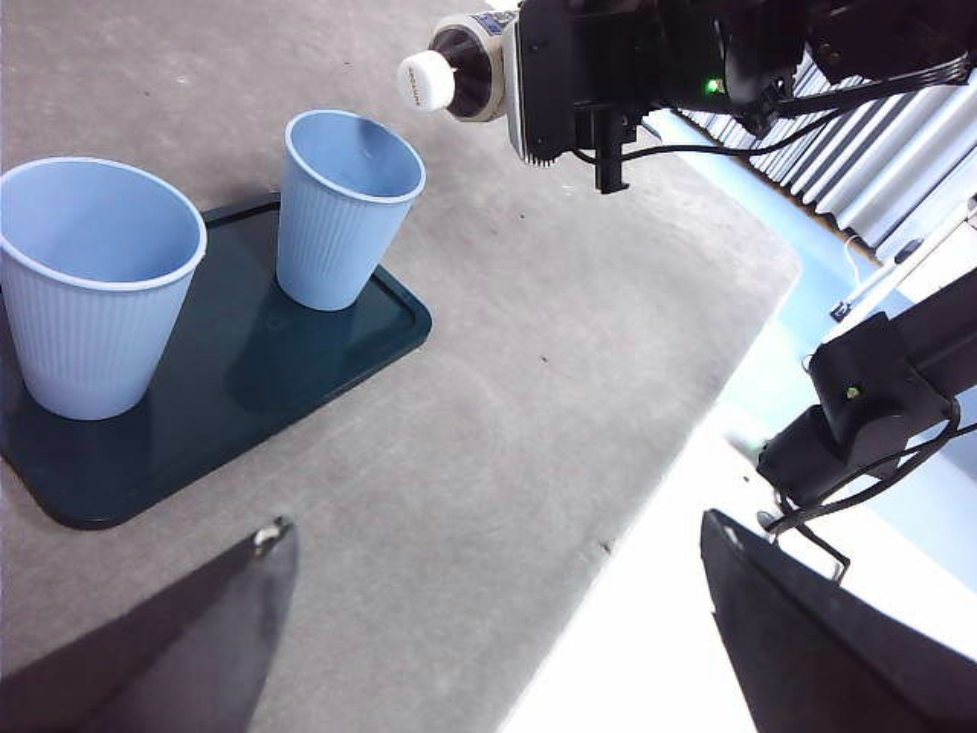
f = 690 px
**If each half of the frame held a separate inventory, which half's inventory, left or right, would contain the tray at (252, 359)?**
left

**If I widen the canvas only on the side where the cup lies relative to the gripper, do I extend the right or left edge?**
left

